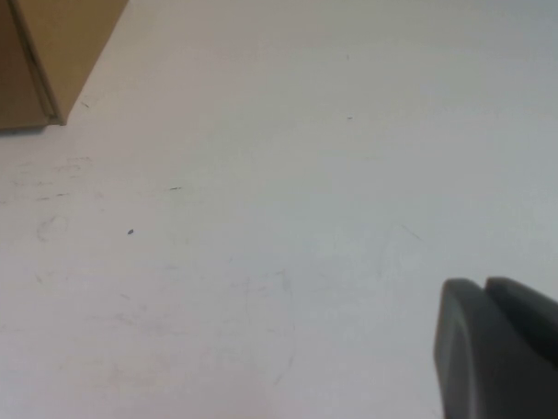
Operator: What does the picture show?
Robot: A mostly bare, pale surface with scuff marks, a brown cardboard-like object at the top left and dark gripper fingers at the lower right.
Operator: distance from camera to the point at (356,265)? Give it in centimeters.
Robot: About 30.5cm.
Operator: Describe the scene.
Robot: A scuffed, off-white flat surface fills most of the view, with a few small dark marks on it. Part of a brown, cardboard-like object shows in the top left corner. Dark gripper fingers are visible at the lower right.
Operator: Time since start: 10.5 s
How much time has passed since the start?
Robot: 10.5 seconds have passed since the start.
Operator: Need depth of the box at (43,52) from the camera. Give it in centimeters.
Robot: 41.5cm or so.
